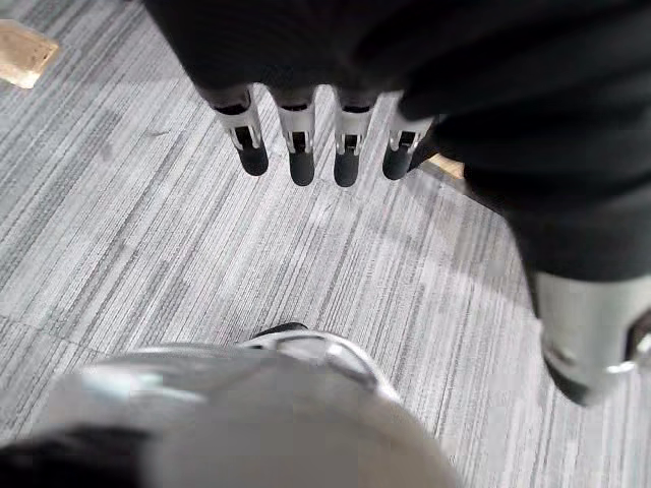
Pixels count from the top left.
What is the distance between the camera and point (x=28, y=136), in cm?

47.4 cm

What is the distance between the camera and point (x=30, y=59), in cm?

48.9 cm

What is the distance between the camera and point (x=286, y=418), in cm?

18.5 cm

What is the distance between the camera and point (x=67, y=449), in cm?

14.4 cm

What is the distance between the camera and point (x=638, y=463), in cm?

71.1 cm

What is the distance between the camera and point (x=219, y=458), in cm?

14.8 cm

